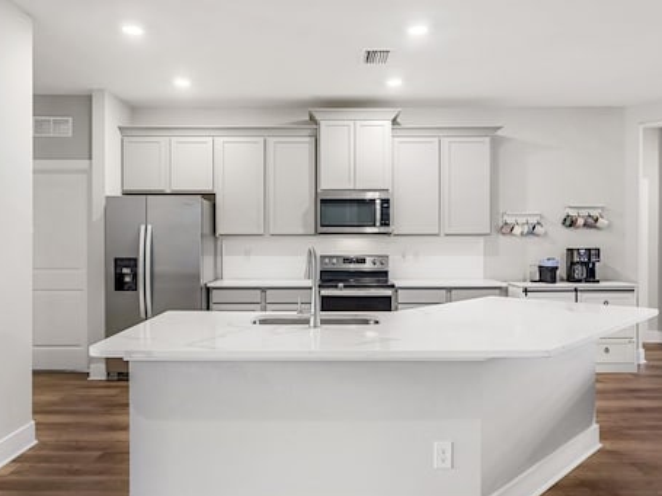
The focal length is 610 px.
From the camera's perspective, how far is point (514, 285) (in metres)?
5.75

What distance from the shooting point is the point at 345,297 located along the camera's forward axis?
556 cm

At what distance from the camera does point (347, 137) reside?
5796 millimetres

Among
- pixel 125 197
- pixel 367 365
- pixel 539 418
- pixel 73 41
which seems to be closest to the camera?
pixel 367 365

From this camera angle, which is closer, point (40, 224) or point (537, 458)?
point (537, 458)

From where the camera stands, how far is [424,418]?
102 inches

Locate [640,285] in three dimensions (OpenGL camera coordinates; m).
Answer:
(3.44, -0.42, -6.82)

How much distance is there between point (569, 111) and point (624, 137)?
0.63 metres

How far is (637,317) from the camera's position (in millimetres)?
3181

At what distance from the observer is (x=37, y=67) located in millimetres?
4849

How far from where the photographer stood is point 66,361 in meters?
5.84

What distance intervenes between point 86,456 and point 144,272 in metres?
2.07

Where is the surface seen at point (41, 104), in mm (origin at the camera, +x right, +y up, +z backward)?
(-2711, 1349, -5767)

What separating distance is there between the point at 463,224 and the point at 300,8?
3069 mm

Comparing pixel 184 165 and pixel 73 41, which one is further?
pixel 184 165

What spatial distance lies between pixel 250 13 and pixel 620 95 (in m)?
3.84

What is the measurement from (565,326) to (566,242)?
12.3ft

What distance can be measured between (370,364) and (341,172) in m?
3.45

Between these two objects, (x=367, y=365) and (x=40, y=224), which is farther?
(x=40, y=224)

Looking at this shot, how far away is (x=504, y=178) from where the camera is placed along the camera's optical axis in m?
6.30

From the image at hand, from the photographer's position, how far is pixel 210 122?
619cm

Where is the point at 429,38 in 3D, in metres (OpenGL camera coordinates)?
(0.66, 1.40, -4.11)

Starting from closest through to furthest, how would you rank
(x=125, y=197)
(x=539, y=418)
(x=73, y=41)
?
(x=539, y=418)
(x=73, y=41)
(x=125, y=197)
